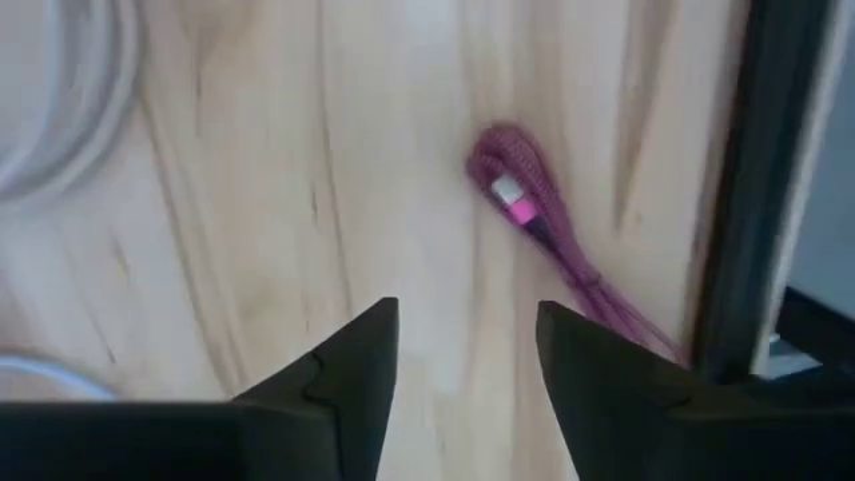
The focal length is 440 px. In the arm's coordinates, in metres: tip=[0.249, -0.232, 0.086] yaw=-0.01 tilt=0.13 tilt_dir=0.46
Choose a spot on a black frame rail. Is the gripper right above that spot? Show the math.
Black frame rail: at (755, 187)
Spot straight below the gripper: (428, 222)
Gap right in the picture ≈ 0.145 m
Gap up in the picture ≈ 0.016 m
Picture right, in the arm's axes = (cos(yaw), sin(yaw)) = (cos(-0.01), sin(-0.01)) = (1.000, -0.010)
Picture up, in the arm's axes = (-sin(yaw), cos(yaw)) = (0.010, 1.000)
Move = gap right · picture right + gap up · picture up = 0.145 · (1.000, -0.010) + 0.016 · (0.010, 1.000) = (0.145, 0.015) m
Target = tip + move = (0.249, -0.232) + (0.145, 0.015) = (0.394, -0.217) m
Length of the move = √(0.145² + 0.015²) = 0.146 m
Lined up (within 0.02 m)? 0.146 ≥ 0.02, so no
